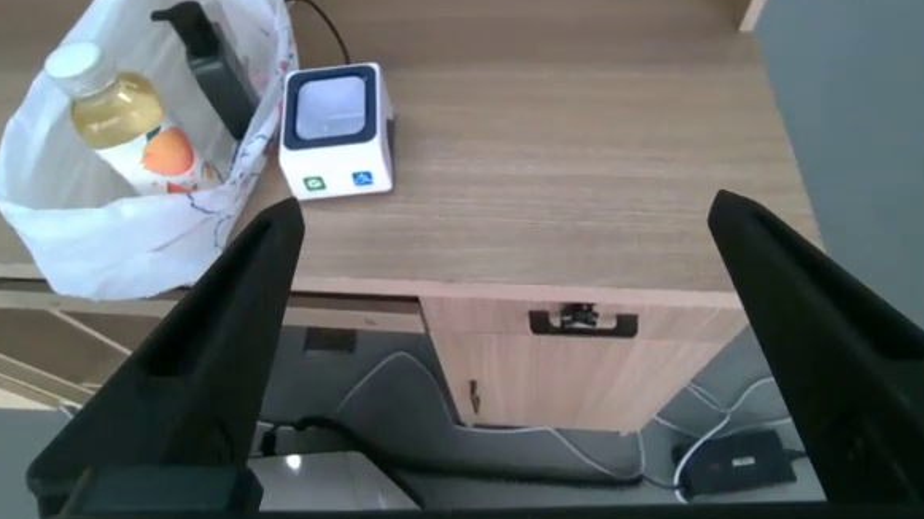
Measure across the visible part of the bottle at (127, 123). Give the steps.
Real span ≈ 6.1 cm
Endpoints: (94, 149), (160, 99)
Span in the image = √((160 - 94)² + (149 - 99)²) = 83 px
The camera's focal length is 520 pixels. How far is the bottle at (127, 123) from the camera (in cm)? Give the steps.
Depth = focal length × real span / span in the image = 520 × 6.1 / 83 = 38.2 cm
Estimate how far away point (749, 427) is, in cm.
99.8
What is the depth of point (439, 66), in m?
0.59
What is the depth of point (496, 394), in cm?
78.4
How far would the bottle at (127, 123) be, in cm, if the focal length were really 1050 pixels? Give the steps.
Depth = focal length × real span / span in the image = 1050 × 6.1 / 83 = 77.2 cm
